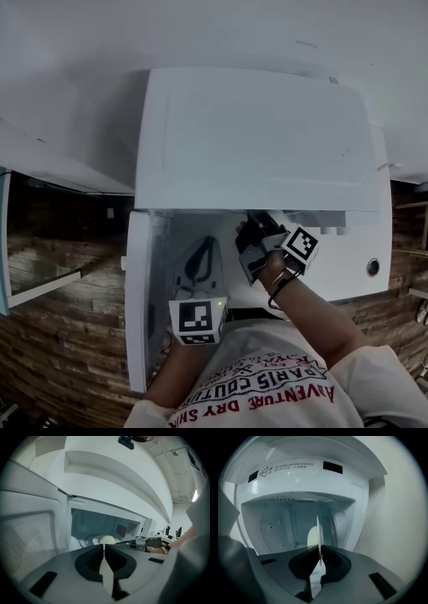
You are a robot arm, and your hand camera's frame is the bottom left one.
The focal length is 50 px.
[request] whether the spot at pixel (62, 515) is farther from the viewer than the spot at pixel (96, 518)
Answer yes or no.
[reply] no
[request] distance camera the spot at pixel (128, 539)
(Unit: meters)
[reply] Estimated at 0.254m.
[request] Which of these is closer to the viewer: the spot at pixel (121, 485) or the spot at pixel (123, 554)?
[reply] Closer: the spot at pixel (123, 554)
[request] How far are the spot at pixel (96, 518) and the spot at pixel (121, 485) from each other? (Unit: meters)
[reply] That's roughly 0.458m.
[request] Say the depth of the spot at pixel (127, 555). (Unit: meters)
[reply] Around 0.057m.
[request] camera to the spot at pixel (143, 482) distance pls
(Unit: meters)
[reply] The spot at pixel (143, 482) sits about 0.416m away.
